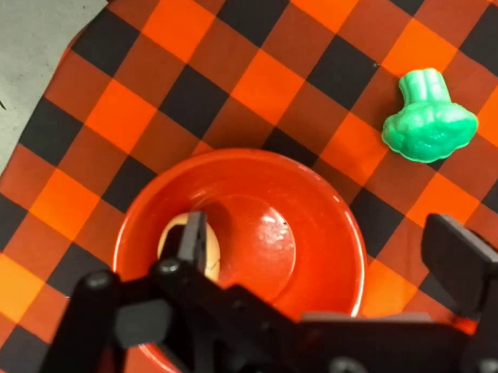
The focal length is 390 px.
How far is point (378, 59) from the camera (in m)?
0.289
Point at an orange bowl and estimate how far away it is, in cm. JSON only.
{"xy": [279, 217], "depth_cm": 29.9}
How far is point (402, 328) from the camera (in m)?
0.095
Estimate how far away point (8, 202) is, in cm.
30.1
